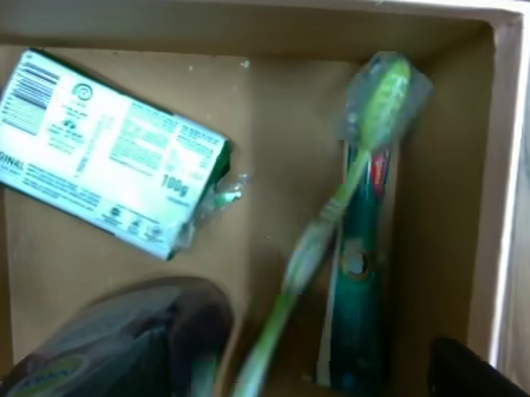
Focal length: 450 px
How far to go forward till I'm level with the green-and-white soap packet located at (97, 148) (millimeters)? 94 mm
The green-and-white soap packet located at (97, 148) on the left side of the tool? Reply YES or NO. YES
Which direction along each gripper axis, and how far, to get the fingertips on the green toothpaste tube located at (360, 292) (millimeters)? right by 26 mm / down by 56 mm / forward by 88 mm
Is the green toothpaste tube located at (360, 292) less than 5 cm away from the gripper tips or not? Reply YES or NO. NO
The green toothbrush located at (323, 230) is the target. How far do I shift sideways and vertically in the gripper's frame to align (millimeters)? right by 9 mm / down by 33 mm
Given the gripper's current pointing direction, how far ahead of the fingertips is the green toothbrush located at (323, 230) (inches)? 4.1 in
